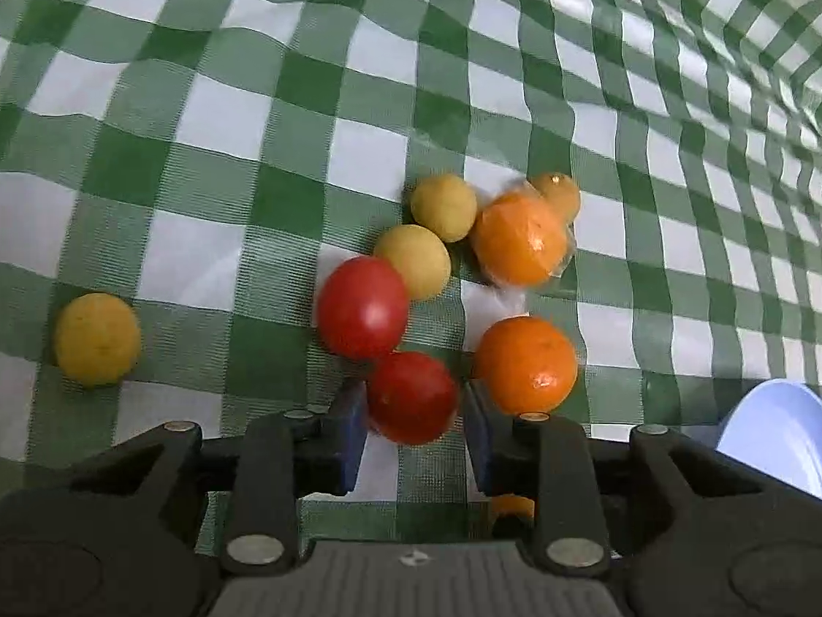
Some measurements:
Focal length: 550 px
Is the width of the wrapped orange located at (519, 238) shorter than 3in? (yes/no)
yes

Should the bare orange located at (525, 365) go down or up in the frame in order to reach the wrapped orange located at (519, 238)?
up

